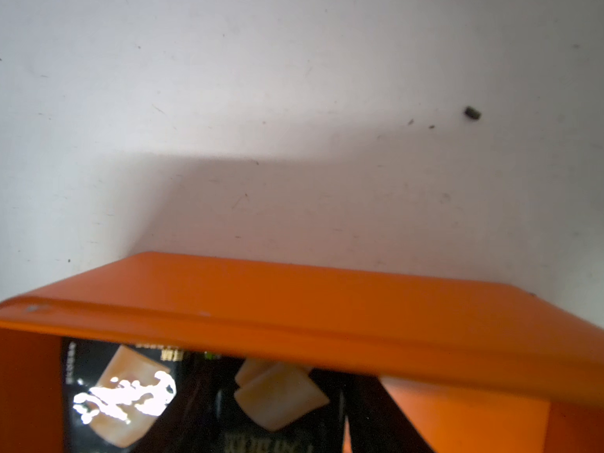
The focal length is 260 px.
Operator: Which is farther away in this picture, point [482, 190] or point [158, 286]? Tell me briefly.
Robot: Between point [482, 190] and point [158, 286], the one lying at greater depth is point [482, 190].
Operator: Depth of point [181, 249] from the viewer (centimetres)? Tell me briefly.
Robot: The camera sees point [181, 249] at a depth of 10.8 centimetres.
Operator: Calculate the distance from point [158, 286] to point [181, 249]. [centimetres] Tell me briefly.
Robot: As the crow flies, point [158, 286] to point [181, 249] is 3.4 centimetres.
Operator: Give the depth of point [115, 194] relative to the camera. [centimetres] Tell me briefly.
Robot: The estimated depth of point [115, 194] from the camera is 10.5 centimetres.
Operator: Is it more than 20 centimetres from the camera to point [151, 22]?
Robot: no
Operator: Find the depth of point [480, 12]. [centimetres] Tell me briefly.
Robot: Point [480, 12] has a depth from the camera of 9.6 centimetres.
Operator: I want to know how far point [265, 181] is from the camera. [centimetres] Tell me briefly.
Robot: Along the camera's viewing axis, point [265, 181] is 10.3 centimetres out.
